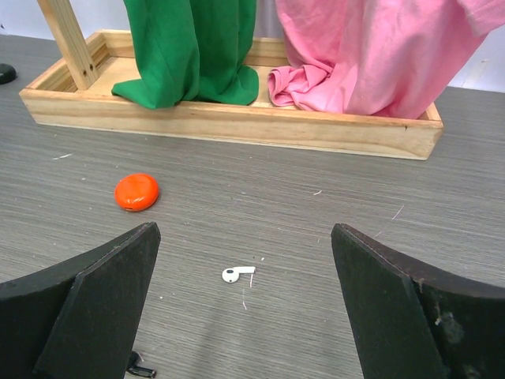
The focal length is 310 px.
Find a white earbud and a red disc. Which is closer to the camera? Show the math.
White earbud: pixel (230, 275), depth ≈ 29.3 cm
Red disc: pixel (137, 191), depth ≈ 34.8 cm
Comparison: 29.3 < 34.8
Closer: white earbud
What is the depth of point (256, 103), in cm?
49.0
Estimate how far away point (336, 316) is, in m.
0.27
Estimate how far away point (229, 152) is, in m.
0.42
